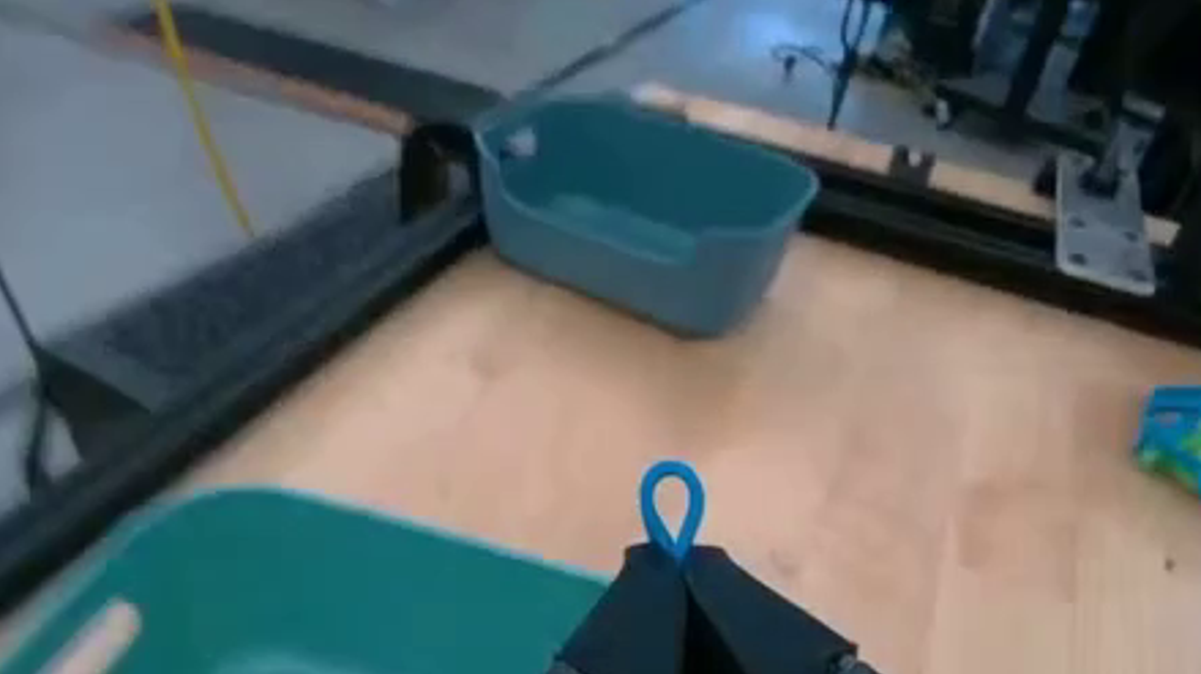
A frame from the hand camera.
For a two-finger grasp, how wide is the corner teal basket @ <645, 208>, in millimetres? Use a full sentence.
Measured across, the corner teal basket @ <645, 208> comes to 160 millimetres.
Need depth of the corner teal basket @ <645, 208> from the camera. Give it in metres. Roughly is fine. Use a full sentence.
The camera is separated from the corner teal basket @ <645, 208> by 0.49 metres.
